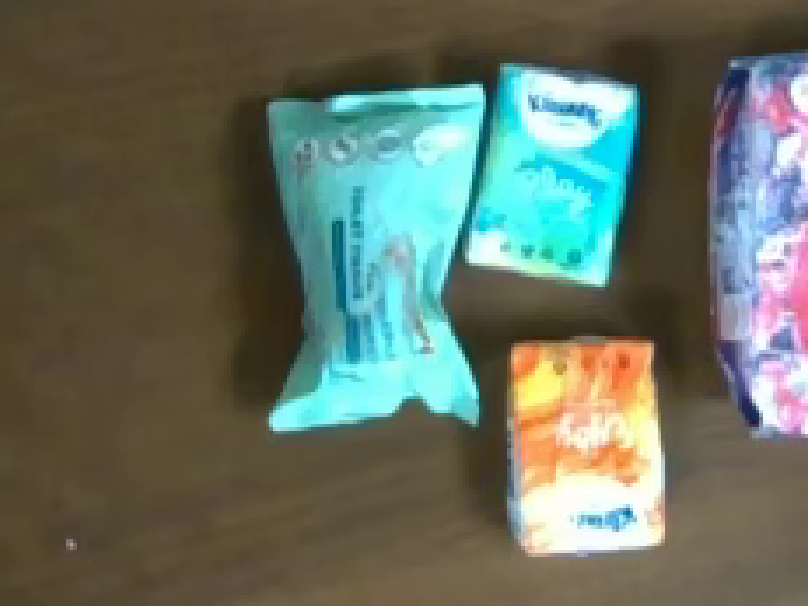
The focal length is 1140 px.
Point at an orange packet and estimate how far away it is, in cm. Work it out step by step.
Pixel: (585, 394)
Edge pixels: (581, 341), (589, 551)
Size in the image = sqrt((589 - 581)**2 + (551 - 341)**2) = 210 px
Real size ~ 7.5 cm
Distance = focal length * real size / size in the image = 1140 * 7.5 / 210 = 40.7 cm
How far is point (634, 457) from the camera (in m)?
0.410
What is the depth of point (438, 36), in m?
0.443
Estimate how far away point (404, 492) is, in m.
0.427
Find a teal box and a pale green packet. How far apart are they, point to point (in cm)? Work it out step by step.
Teal box: at (561, 120), depth ~ 41.4 cm
Pale green packet: at (376, 152), depth ~ 39.7 cm
Offset in the image plane ~ 6.6 cm
Depth offset = 41.4 - 39.7 = 1.7 cm
Distance = sqrt(offset in the image plane**2 + depth offset**2) = sqrt(6.6**2 + 1.7**2) = 6.8 cm
